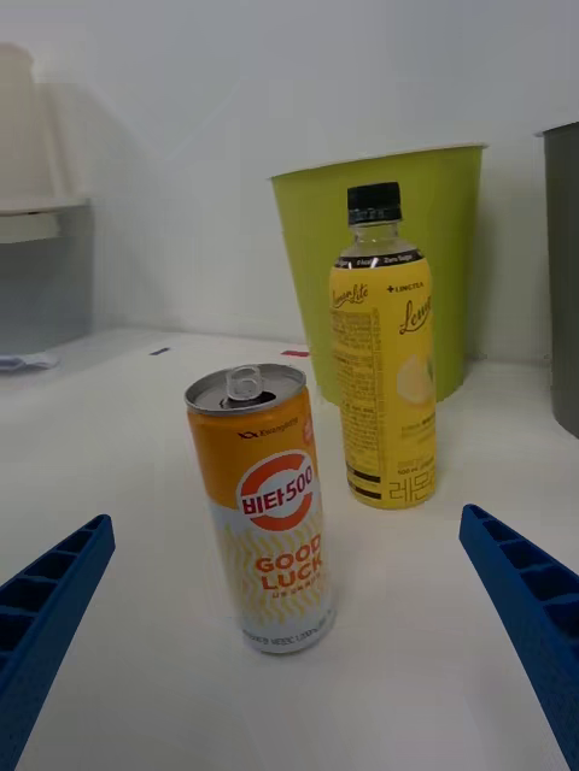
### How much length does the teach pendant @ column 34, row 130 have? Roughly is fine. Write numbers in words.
teach pendant not visible

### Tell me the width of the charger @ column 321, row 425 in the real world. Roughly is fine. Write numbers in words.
no charger in view

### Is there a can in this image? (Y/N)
Y

